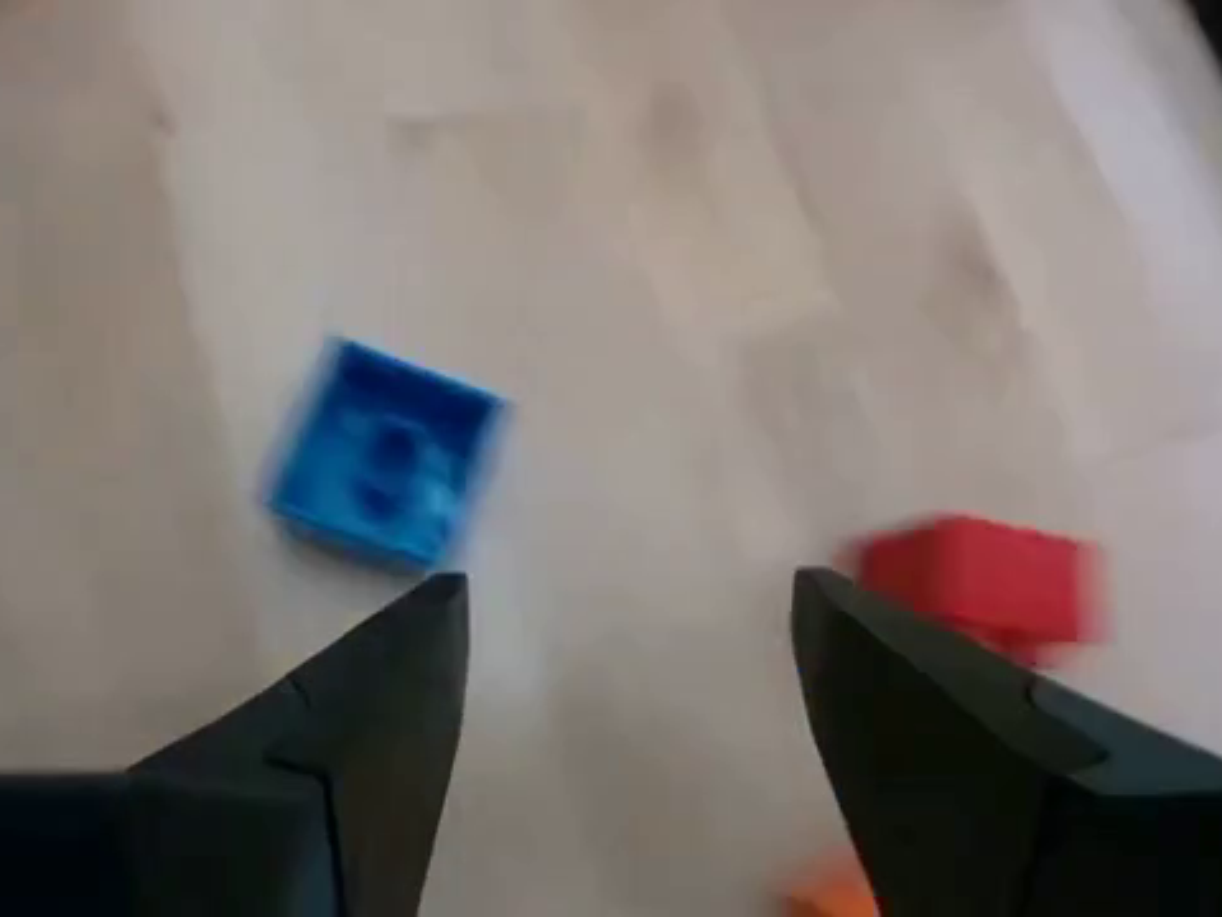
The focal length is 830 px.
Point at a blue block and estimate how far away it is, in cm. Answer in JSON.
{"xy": [375, 492], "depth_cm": 13.8}
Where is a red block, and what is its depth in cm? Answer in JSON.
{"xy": [986, 574], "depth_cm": 14.6}
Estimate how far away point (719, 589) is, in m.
0.167
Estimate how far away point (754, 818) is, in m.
0.155
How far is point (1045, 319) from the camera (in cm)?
20.6
